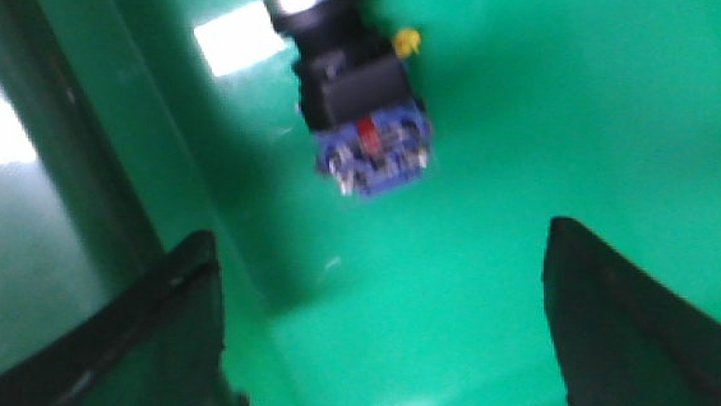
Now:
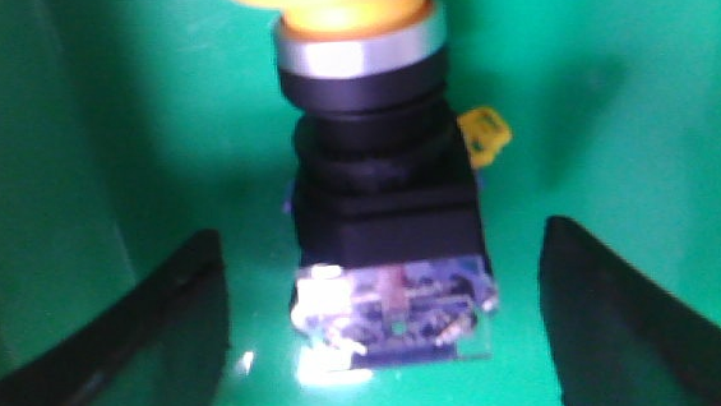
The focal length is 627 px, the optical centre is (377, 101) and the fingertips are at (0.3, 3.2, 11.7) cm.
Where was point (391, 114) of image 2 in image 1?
[337, 23]
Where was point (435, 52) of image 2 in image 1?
out of view
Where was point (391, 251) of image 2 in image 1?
[357, 104]
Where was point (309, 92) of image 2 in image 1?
[289, 24]
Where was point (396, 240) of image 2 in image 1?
[357, 95]
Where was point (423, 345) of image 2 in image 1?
[398, 173]
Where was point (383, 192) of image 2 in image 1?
[344, 71]
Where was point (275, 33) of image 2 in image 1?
[266, 0]
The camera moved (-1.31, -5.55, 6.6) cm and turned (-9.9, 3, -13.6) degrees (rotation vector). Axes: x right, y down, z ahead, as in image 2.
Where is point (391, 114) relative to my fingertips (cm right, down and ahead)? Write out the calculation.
In image 1: (337, 23)
Lens distortion: small
Corrected for the turn = (337, 23) rotated by (9.9, -3, 13.6) degrees = (335, -102)
Disparity in y = -102 - 114 = -216 px
Pixels from centre = -102 - 101 = -203 px
Depth = (focal length × move down - pixels from centre × move ahead) / disparity = (627 × (-5.55) - (-203) × 6.6) / (-216) = (-3479.85 - (-1339.8)) / (-216) = -2140.05 / (-216) = 9.9 cm
Right of the camera = (x - centre x) × depth / focal length = (391 - 377) × 9.9 / 627 = 0.2 cm
Down from the camera = (y - centre y) × depth / focal length = (114 - 101) × 9.9 / 627 = 0.2 cm
From the fingertips = (right, down, depth) - fingertips = (0.2, 0.2, 9.9) - (0.3, 3.2, 11.7) = (-0.1, -3.0, -1.8) cm
Between the fingers? no
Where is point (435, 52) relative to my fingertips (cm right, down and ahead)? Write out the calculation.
In image 1: out of view, so can't triangulate
Depth by eye ≈ 9.9 cm
Right of the camera = (x - centre x) × depth / focal length = (435 - 377) × 9.9 / 627 = 0.9 cm
Down from the camera = (y - centre y) × depth / focal length = (52 - 101) × 9.9 / 627 = -0.8 cm
From the fingertips = (right, down, depth) - fingertips = (0.9, -0.8, 9.9) - (0.3, 3.2, 11.7) = (0.6, -4.0, -1.8) cm
Between the fingers? no
